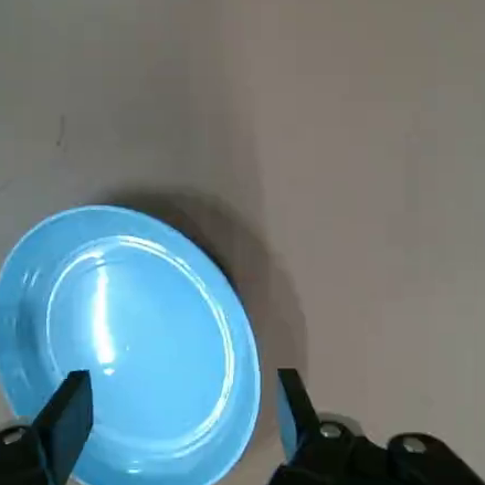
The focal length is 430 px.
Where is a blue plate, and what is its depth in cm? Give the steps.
Location: (104, 291)
Edges: (21, 240), (233, 464)
Apparent size = sqrt((233 - 21)^2 + (464 - 240)^2) = 308 px
Actual size ≈ 19.8 cm
Distance = focal length * actual size / apparent size = 430 * 19.8 / 308 = 27.6 cm
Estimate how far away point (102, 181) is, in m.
0.283
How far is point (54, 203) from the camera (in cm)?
30.0
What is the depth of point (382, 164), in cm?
22.3
